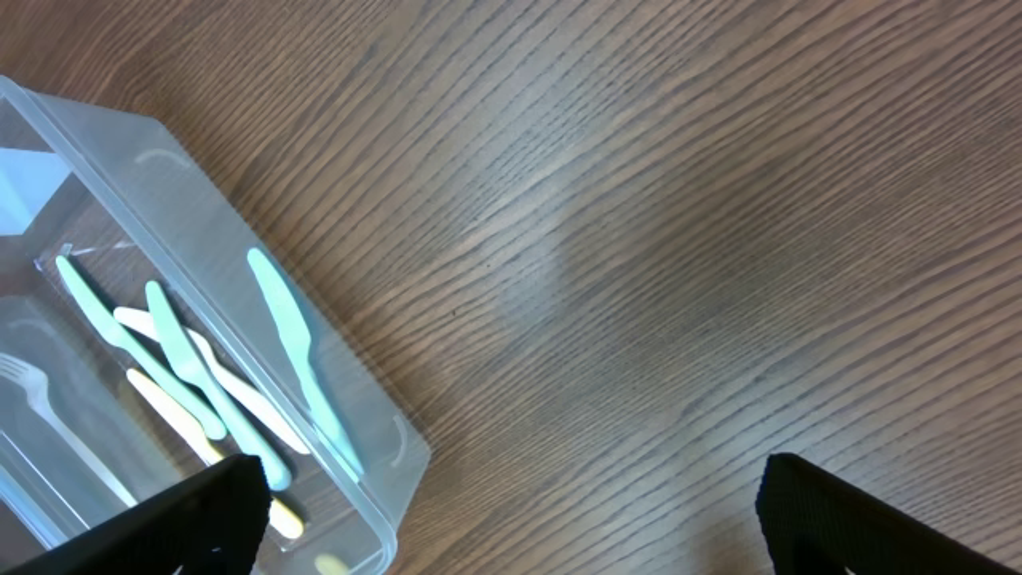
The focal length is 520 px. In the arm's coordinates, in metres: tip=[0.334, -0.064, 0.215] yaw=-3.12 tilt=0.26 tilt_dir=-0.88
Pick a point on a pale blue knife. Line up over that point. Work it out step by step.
Pale blue knife: pixel (293, 328)
Spot straight below the gripper: (569, 261)
Offset right in the image: about -0.178 m
Offset up in the image: about -0.050 m
Image right, in the arm's axes = (cos(yaw), sin(yaw)) = (cos(-3.12), sin(-3.12)) = (-1.000, -0.022)
Image up, in the arm's axes = (-sin(yaw), cos(yaw)) = (0.022, -1.000)
Move = offset right * image right + offset up * image up = -0.178 * (-1.000, -0.022) + (-0.050) * (0.022, -1.000) = (0.177, 0.054) m
Target = tip + move = (0.334, -0.064) + (0.177, 0.054) = (0.511, -0.010) m
Distance to move = sqrt(0.177^2 + 0.054^2) = 0.185 m
Lined up to begin with (within 0.02 m)? 0.185 >= 0.02, so no
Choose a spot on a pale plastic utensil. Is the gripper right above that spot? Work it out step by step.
Pale plastic utensil: pixel (285, 521)
Spot straight below the gripper: (569, 261)
Offset right in the image: about -0.199 m
Offset up in the image: about -0.200 m
Image right, in the arm's axes = (cos(yaw), sin(yaw)) = (cos(-3.12), sin(-3.12)) = (-1.000, -0.022)
Image up, in the arm's axes = (-sin(yaw), cos(yaw)) = (0.022, -1.000)
Move = offset right * image right + offset up * image up = -0.199 * (-1.000, -0.022) + (-0.200) * (0.022, -1.000) = (0.195, 0.204) m
Target = tip + move = (0.334, -0.064) + (0.195, 0.204) = (0.529, 0.140) m
Distance to move = sqrt(0.195^2 + 0.204^2) = 0.282 m
Lined up (within 0.02 m)? 0.282 >= 0.02, so no
